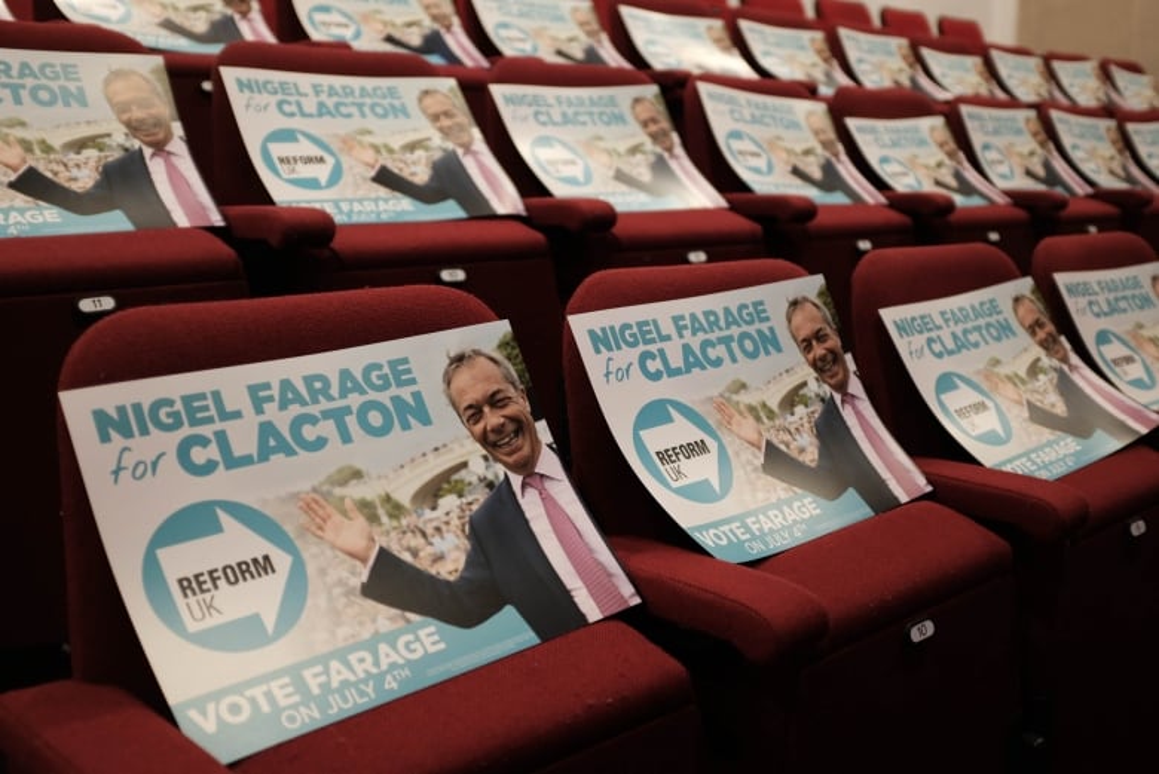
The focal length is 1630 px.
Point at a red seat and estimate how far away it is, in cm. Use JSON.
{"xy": [832, 575], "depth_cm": 178.0}
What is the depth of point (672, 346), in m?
1.967
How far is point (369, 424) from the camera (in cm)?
166.2
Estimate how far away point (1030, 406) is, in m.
2.362
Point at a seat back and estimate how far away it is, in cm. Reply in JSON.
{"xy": [190, 354], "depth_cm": 157.9}
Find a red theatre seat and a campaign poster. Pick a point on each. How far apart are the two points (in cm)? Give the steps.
Red theatre seat: pixel (388, 242), depth ≈ 230.4 cm
Campaign poster: pixel (287, 514), depth ≈ 156.2 cm
Gap across the image ≈ 32.6 cm
Depth gap = 230.4 − 156.2 = 74.2 cm
Straight-line distance = √(gap across the image² + depth gap²) = √(32.6² + 74.2²) = 81.0 cm
